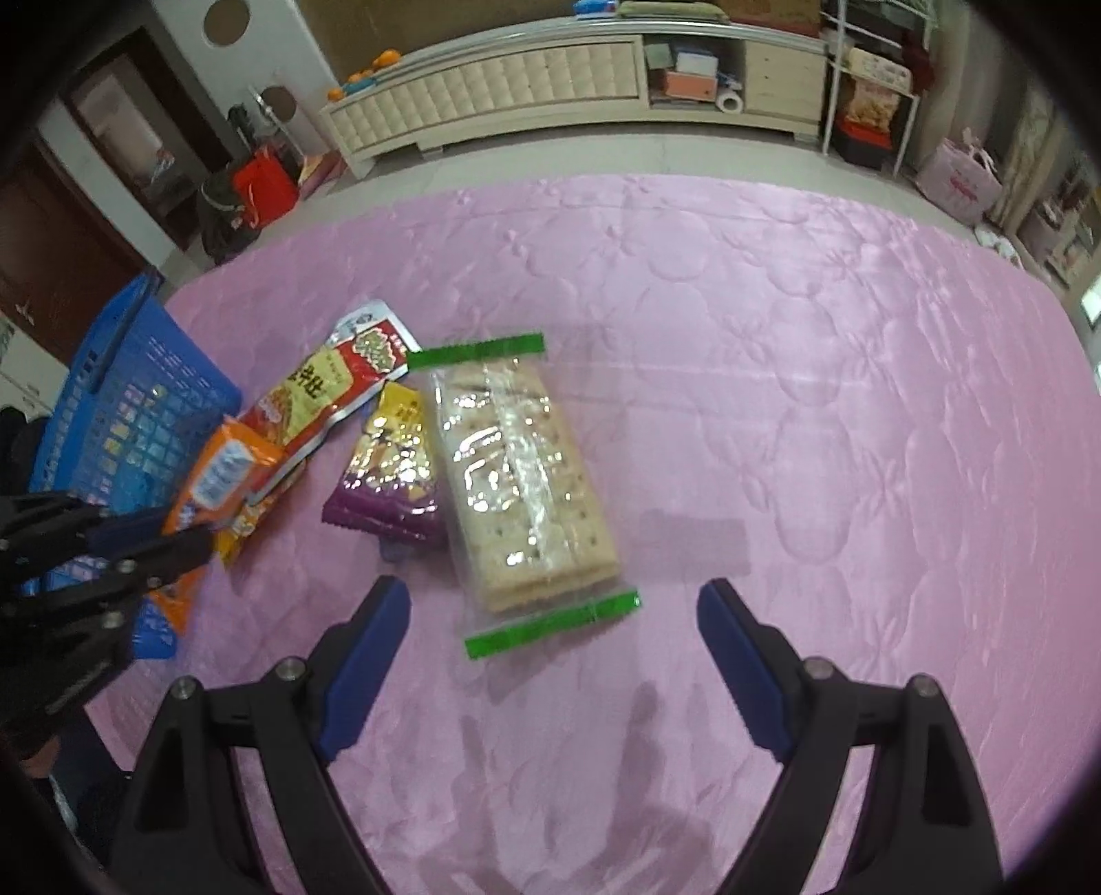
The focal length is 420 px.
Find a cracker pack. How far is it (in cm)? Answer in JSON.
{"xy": [517, 482], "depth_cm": 16.4}
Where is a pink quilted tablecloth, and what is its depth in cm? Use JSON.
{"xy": [826, 414], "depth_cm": 16.9}
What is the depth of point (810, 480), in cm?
16.0
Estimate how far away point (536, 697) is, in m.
0.150
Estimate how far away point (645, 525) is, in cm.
16.8
